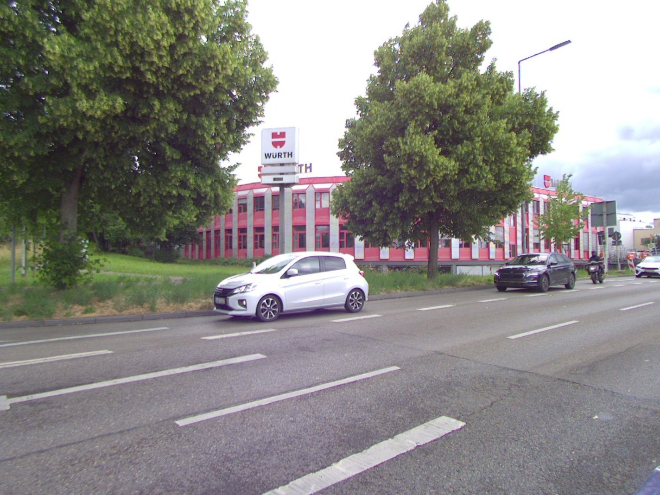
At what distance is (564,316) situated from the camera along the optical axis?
10.4m

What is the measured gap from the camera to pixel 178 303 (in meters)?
11.3

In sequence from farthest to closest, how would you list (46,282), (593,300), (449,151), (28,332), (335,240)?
1. (335,240)
2. (449,151)
3. (593,300)
4. (46,282)
5. (28,332)

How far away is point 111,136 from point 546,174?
163ft

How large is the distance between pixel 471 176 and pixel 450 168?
85 cm

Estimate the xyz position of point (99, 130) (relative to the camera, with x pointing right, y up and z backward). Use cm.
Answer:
(-458, 224, -884)

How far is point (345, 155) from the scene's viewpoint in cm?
2268

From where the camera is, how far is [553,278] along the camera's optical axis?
1763 centimetres

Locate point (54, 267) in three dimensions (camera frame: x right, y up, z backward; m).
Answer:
(-6.83, -0.48, -11.04)

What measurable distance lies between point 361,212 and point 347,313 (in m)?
9.23

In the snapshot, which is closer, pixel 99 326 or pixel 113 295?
pixel 99 326

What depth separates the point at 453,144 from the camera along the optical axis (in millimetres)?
18144

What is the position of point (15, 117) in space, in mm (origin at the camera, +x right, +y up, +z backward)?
(-7228, 2880, -10131)

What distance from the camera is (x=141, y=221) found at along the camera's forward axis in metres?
13.7

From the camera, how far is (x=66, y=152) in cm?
1123

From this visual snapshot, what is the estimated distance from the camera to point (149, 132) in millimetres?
9517

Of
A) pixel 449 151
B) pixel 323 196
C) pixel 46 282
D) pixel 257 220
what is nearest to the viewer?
pixel 46 282

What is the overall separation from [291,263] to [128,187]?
16.2 ft

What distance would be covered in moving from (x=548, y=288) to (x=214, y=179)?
12.5 metres

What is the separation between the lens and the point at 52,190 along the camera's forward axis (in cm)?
1184

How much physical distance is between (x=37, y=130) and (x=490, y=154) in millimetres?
14592

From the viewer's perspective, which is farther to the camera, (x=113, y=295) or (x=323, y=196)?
(x=323, y=196)
